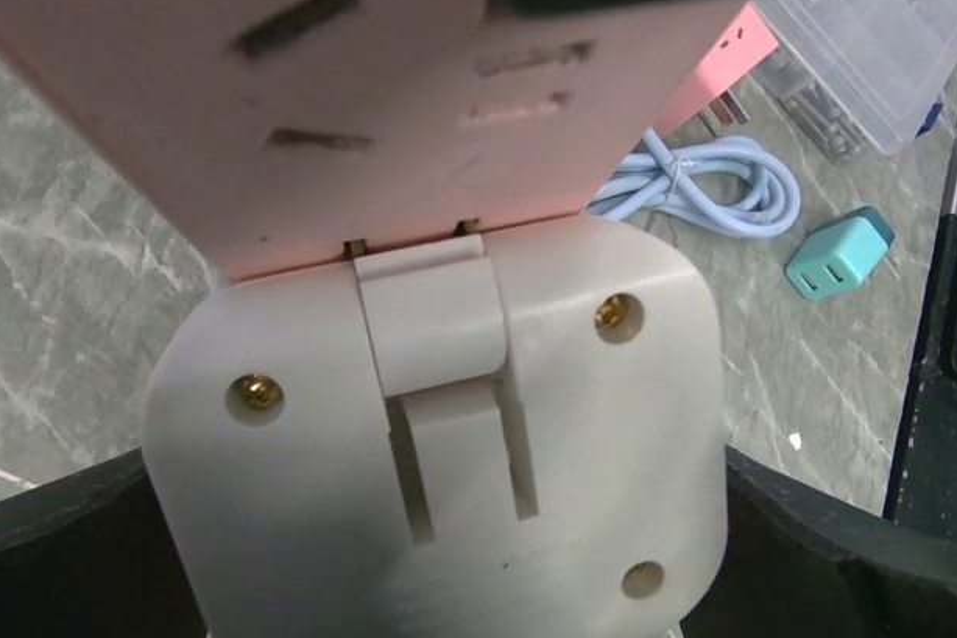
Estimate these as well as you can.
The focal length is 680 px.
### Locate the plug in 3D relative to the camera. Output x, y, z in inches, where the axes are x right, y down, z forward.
(7.7, -1.8, 14.2)

